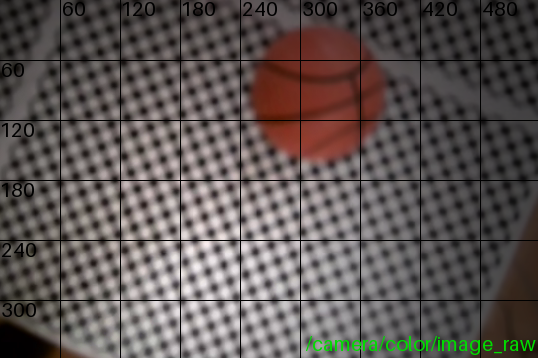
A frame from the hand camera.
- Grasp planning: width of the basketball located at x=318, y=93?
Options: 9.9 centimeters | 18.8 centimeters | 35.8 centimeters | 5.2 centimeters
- 5.2 centimeters
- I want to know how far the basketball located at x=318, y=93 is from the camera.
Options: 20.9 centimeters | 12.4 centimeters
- 12.4 centimeters
